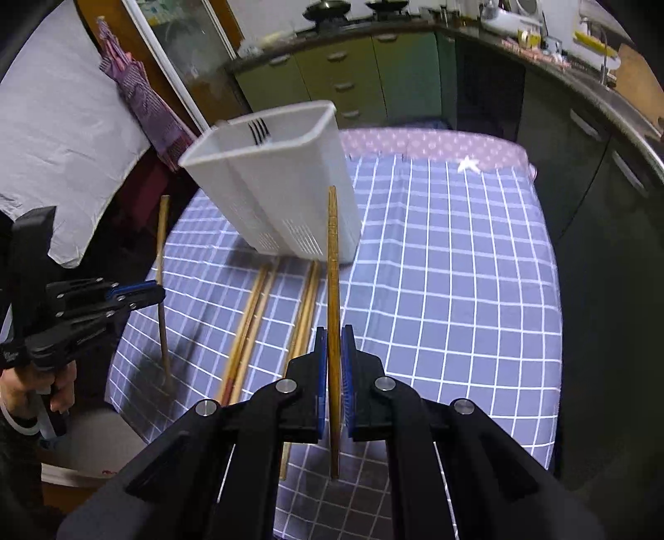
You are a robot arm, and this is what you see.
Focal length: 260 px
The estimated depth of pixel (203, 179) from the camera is 20 cm.
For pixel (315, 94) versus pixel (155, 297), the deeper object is pixel (315, 94).
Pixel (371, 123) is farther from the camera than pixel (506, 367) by 139 cm.
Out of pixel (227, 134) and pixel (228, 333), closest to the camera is pixel (227, 134).
